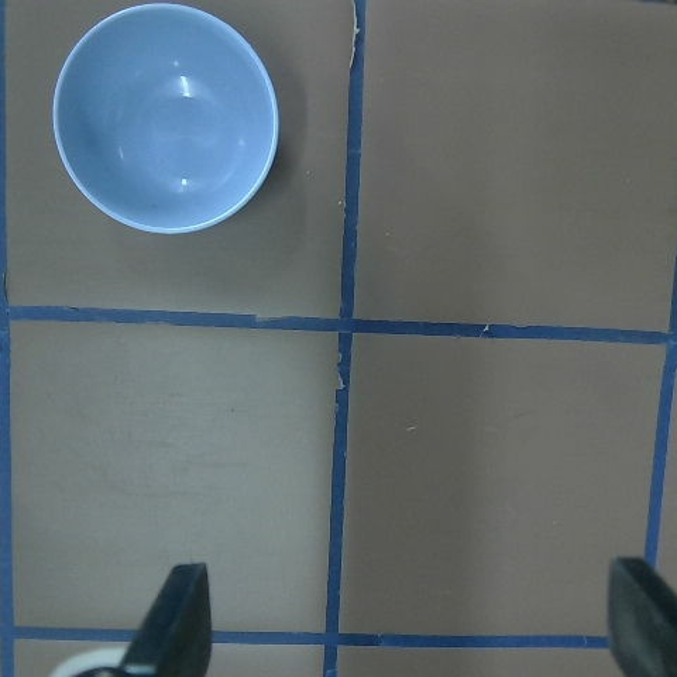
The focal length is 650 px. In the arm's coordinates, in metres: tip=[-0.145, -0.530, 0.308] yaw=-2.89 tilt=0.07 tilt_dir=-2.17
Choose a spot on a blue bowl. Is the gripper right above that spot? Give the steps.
Blue bowl: at (164, 119)
Spot straight below the gripper: (353, 390)
Error right in the picture ≈ -0.124 m
Error up in the picture ≈ 0.190 m
Picture right, in the arm's axes = (cos(yaw), sin(yaw)) = (cos(-2.89), sin(-2.89)) = (-0.969, -0.249)
Picture up, in the arm's axes = (-sin(yaw), cos(yaw)) = (0.249, -0.969)
Move = error right × picture right + error up × picture up = -0.124 × (-0.969, -0.249) + 0.190 × (0.249, -0.969) = (0.167, -0.153) m
Target = tip + move = (-0.145, -0.530) + (0.167, -0.153) = (0.022, -0.683) m
Distance to move = √(0.167² + (-0.153)²) = 0.226 m
Lined up (within 0.02 m)? 0.226 ≥ 0.02, so no
